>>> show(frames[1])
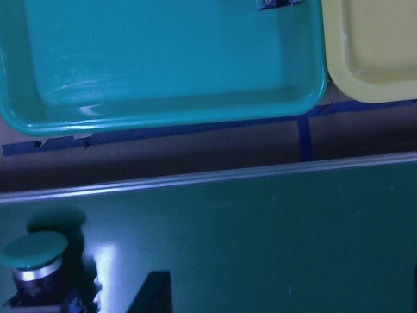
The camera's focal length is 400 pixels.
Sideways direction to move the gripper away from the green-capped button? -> right
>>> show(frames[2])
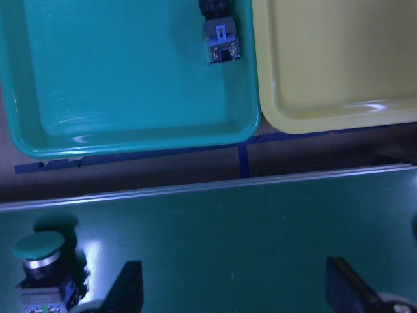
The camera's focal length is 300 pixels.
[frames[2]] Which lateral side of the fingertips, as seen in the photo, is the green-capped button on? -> left
